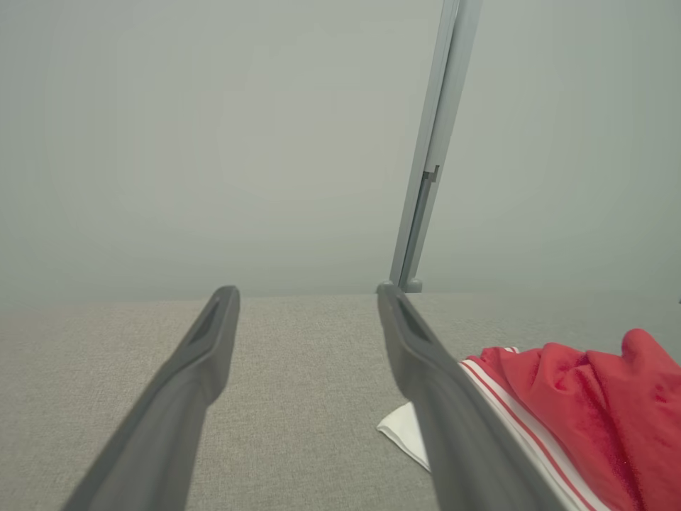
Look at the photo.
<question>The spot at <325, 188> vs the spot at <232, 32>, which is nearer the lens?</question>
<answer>spot at <232, 32></answer>
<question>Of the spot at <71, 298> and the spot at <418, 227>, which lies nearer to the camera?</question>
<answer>spot at <71, 298></answer>
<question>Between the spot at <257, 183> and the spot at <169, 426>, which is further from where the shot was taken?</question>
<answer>spot at <257, 183></answer>
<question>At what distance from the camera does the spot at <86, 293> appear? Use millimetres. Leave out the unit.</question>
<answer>616</answer>
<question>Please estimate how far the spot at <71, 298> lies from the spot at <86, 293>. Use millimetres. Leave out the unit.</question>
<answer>29</answer>
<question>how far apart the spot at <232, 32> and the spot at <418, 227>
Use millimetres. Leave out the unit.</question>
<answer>510</answer>
